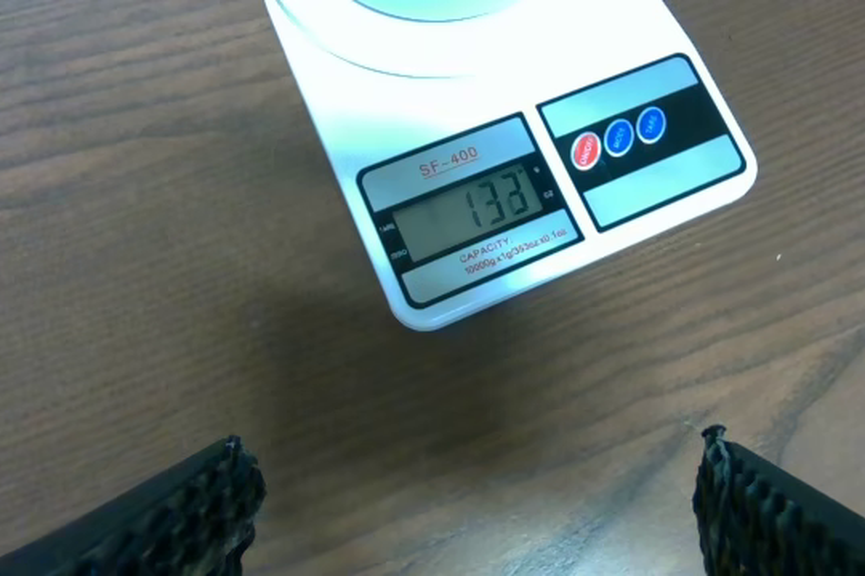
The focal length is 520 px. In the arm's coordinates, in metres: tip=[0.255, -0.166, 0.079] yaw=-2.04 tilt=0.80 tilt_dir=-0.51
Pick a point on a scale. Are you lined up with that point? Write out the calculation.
Scale: pixel (446, 240)
Spot straight below the gripper: (464, 473)
Offset right in the image ≈ -0.008 m
Offset up in the image ≈ 0.079 m
Image right, in the arm's axes = (cos(yaw), sin(yaw)) = (cos(-2.04), sin(-2.04)) = (-0.452, -0.892)
Image up, in the arm's axes = (-sin(yaw), cos(yaw)) = (0.892, -0.452)
Move = offset right · image right + offset up · image up = -0.008 · (-0.452, -0.892) + 0.079 · (0.892, -0.452) = (0.074, -0.029) m
Goal = tip + move = (0.255, -0.166) + (0.074, -0.029) = (0.329, -0.195) m
Distance to move = √(0.074² + (-0.029)²) = 0.079 m
Lined up (within 0.02 m)? 0.079 ≥ 0.02, so no
